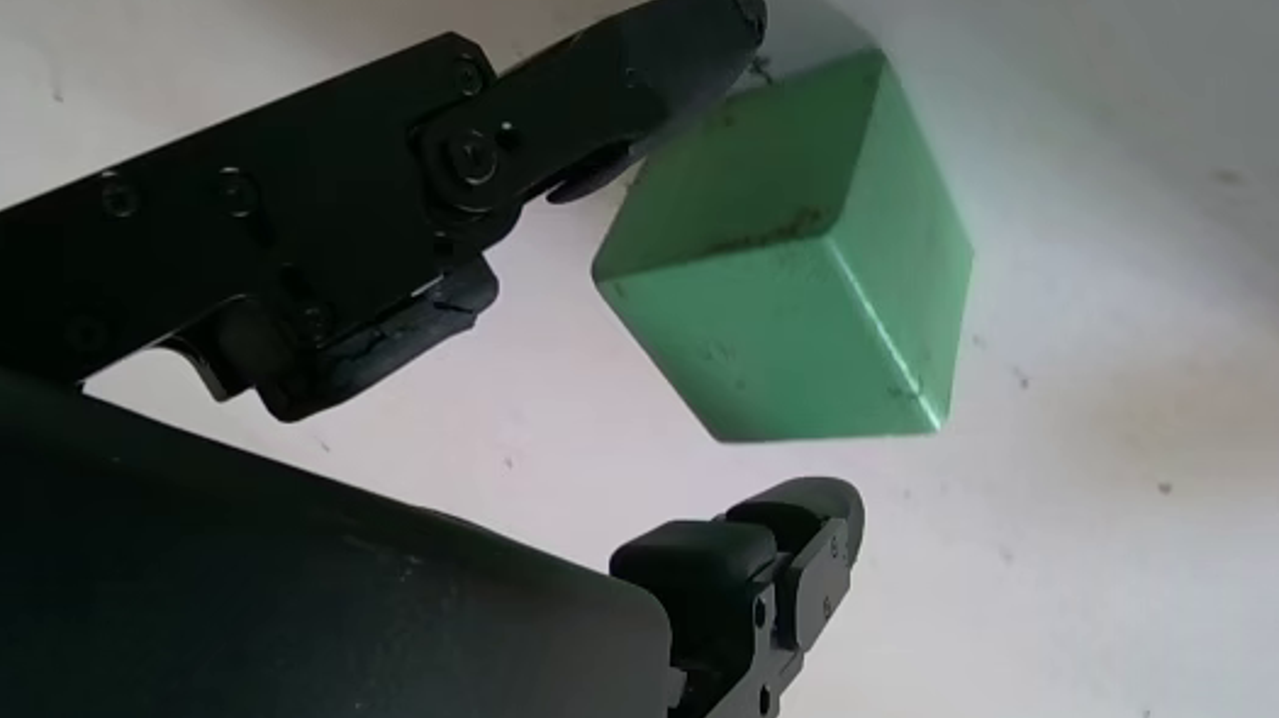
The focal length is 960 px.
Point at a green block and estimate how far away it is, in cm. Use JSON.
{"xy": [788, 251], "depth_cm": 14.8}
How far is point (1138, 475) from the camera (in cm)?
22.7
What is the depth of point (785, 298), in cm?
15.5
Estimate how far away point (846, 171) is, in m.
0.150
